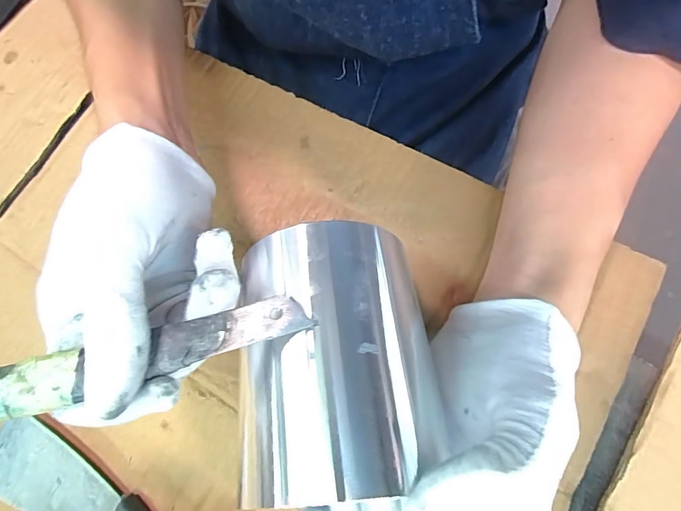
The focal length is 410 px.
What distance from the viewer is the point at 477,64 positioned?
35.2 cm

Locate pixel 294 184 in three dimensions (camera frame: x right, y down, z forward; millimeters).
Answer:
(-32, -49, 282)

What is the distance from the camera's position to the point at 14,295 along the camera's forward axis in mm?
271

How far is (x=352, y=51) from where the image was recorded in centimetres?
30.0

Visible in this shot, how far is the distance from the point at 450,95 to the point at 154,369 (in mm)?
323

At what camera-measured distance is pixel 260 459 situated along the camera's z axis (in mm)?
159

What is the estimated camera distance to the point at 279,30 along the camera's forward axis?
28.4 cm

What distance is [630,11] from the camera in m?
0.21

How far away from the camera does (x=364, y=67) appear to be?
0.32 meters

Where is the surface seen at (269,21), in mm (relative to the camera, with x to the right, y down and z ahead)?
(-49, -159, 276)

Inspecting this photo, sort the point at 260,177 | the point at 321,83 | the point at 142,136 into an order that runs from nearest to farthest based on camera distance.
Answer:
1. the point at 142,136
2. the point at 260,177
3. the point at 321,83

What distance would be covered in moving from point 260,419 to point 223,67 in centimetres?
26.7

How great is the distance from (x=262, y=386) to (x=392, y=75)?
27.4cm

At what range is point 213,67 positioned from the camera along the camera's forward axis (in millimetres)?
316

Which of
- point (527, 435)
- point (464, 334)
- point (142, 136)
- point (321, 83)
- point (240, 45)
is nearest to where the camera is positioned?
point (527, 435)

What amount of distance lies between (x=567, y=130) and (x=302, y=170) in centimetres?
15.8

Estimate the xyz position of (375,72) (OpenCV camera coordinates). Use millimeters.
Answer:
(27, -146, 331)

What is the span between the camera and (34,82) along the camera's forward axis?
314 mm

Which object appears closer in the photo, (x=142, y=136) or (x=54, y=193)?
(x=142, y=136)

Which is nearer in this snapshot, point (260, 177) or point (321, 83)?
point (260, 177)

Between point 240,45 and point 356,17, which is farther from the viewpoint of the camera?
point 240,45

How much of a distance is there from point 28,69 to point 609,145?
0.42 metres

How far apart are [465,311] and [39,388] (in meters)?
0.19
